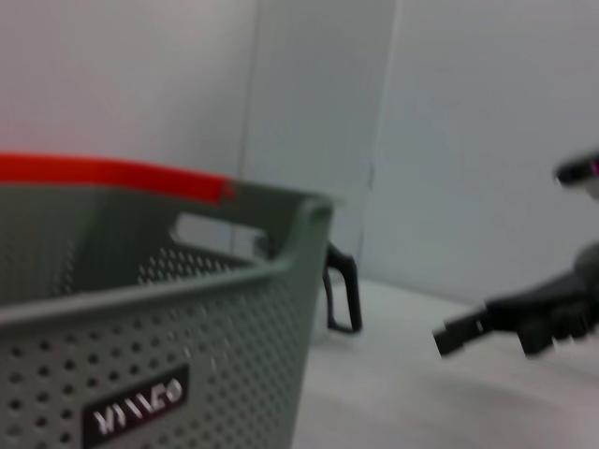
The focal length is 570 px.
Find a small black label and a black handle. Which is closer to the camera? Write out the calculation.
Small black label: pixel (119, 413), depth: about 24.4 cm
Black handle: pixel (342, 262), depth: about 62.6 cm
Depths: 24.4 < 62.6
Answer: small black label
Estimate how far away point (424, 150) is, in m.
0.960
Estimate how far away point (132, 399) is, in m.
0.248
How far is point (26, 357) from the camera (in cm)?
20.5
